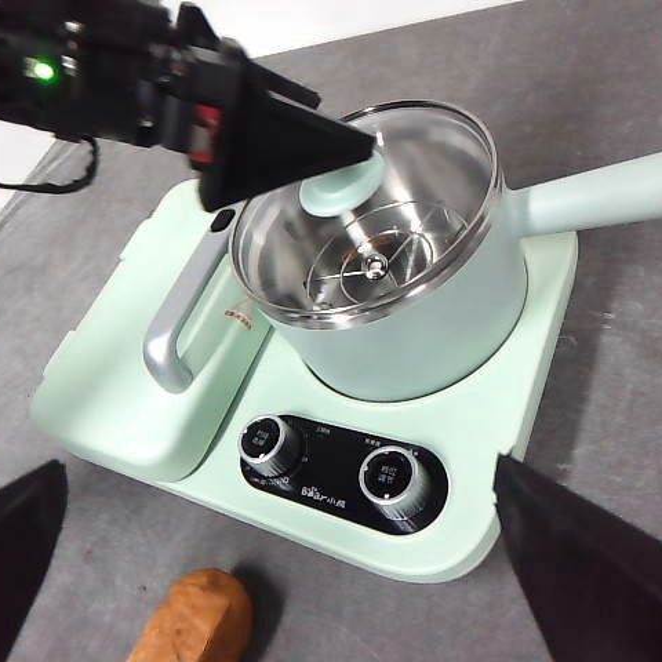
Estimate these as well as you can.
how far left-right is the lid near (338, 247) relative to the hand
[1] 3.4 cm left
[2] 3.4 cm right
[2] 3.4 cm right

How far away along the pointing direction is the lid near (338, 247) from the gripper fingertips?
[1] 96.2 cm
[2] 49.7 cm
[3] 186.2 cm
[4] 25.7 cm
[4] 25.7 cm

